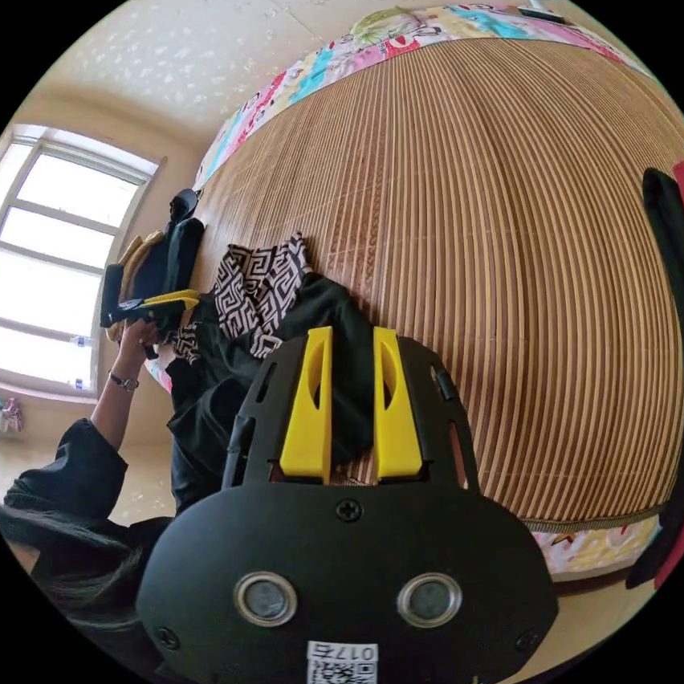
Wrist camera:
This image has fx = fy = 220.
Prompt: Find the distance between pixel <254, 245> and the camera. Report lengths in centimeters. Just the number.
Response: 37.0

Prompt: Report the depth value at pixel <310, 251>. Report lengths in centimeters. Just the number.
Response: 27.9

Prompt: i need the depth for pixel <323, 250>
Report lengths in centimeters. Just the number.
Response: 26.5

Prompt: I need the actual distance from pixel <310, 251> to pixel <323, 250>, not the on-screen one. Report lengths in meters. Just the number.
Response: 0.024

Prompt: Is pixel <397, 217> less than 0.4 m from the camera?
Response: yes

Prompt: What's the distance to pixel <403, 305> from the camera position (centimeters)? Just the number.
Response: 19.5

